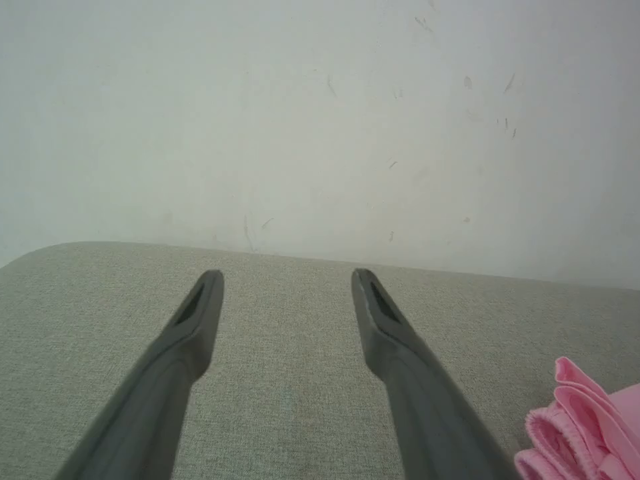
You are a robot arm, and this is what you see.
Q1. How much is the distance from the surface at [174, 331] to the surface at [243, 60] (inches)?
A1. About 19.2 inches, straight-line.

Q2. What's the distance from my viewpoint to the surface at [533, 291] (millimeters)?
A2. I'd say 450 millimeters.

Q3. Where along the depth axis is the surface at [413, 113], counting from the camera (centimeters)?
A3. I'd say 50.9 centimeters.

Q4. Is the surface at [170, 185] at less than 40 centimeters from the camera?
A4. no

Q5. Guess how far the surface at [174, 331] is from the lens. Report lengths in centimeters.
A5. 7.9 centimeters, roughly.

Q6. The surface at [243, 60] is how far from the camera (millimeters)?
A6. It's roughly 468 millimeters from the lens.

